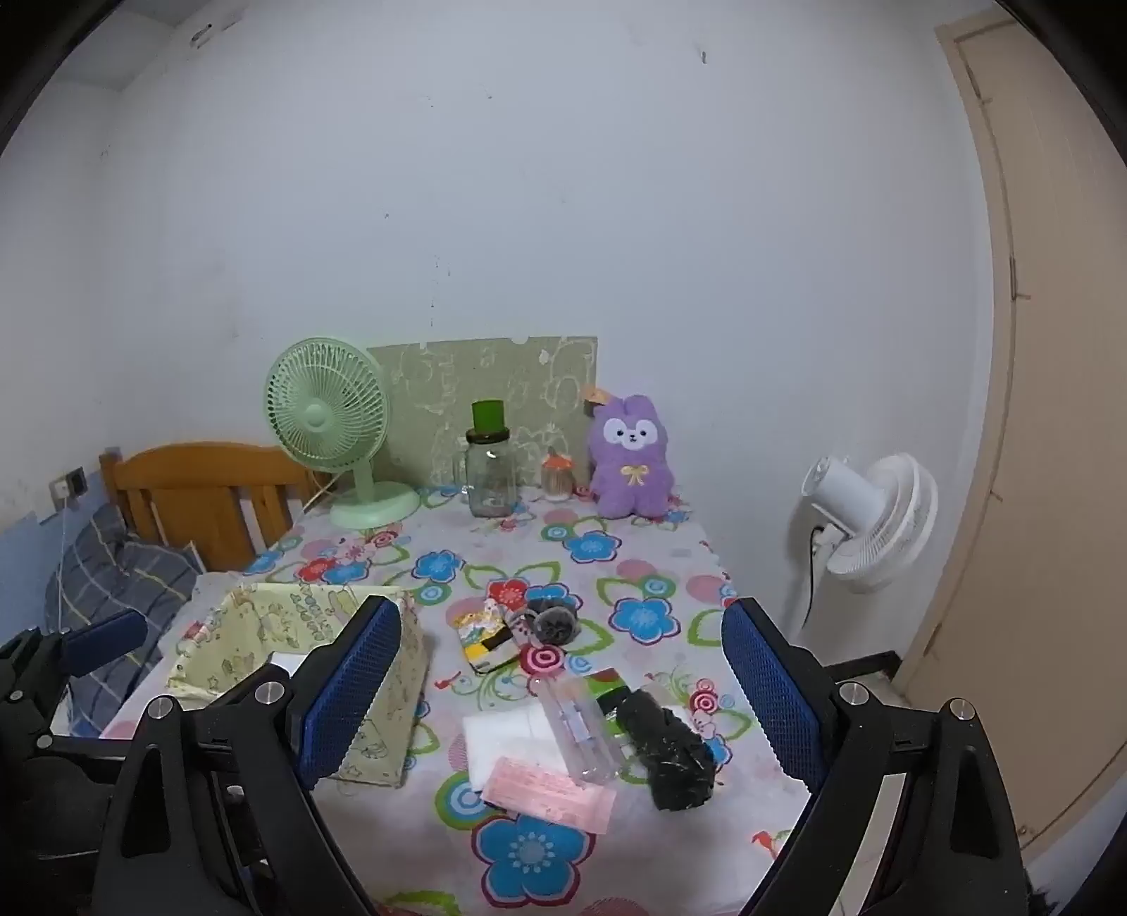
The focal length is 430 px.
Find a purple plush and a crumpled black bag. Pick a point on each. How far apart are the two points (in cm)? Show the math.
Purple plush: at (630, 459), depth ~ 69.9 cm
Crumpled black bag: at (665, 754), depth ~ 25.3 cm
Difference across the image ~ 23.2 cm
Depth difference = 69.9 - 25.3 = 44.6 cm
Distance = sqrt(difference across the image**2 + depth difference**2) = sqrt(23.2**2 + 44.6**2) = 50.3 cm
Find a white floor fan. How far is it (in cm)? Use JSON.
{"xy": [873, 522], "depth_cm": 64.5}
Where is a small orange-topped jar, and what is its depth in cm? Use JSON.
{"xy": [556, 476], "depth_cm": 75.2}
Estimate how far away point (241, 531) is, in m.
0.87
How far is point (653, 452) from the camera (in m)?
0.71
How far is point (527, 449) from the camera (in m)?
0.83
